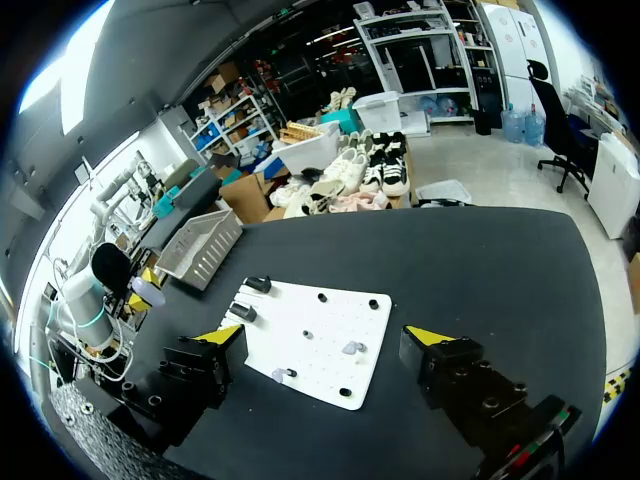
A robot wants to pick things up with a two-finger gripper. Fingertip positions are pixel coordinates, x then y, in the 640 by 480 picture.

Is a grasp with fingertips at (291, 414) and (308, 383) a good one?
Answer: No

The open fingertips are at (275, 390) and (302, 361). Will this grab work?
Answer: Yes

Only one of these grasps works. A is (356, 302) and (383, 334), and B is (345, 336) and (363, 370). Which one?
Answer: B

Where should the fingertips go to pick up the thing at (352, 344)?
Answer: [[334, 352], [375, 351]]

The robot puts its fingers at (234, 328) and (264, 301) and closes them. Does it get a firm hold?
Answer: Yes

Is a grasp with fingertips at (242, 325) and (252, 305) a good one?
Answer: Yes

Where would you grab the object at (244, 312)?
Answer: [[242, 332], [252, 299]]

